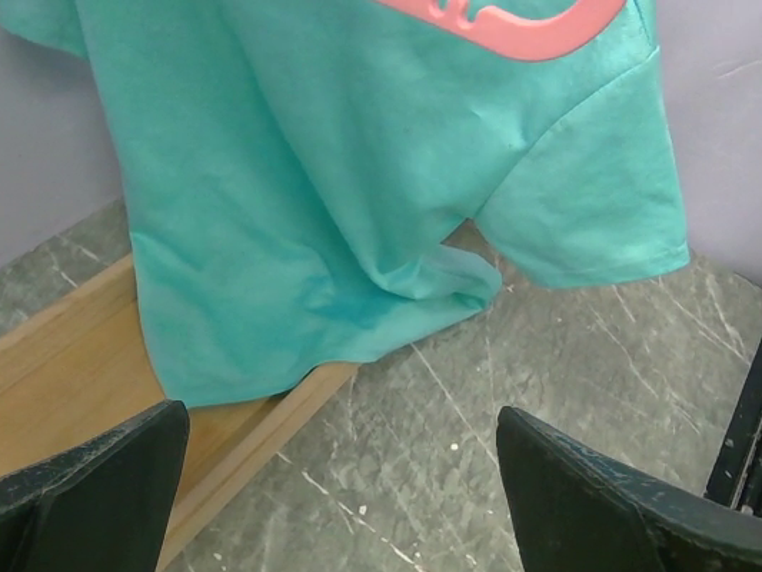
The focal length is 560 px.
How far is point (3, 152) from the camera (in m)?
0.521
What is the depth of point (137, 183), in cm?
49.7
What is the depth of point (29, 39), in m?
0.466
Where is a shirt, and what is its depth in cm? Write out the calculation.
Location: (319, 185)
Edge pixels: (126, 203), (682, 203)
Span in pixels = 682 − 126 = 556 px
Real span ≈ 44.6 cm
Distance from the camera = focal length × real span / span in pixels = 560 × 44.6 / 556 = 44.9 cm
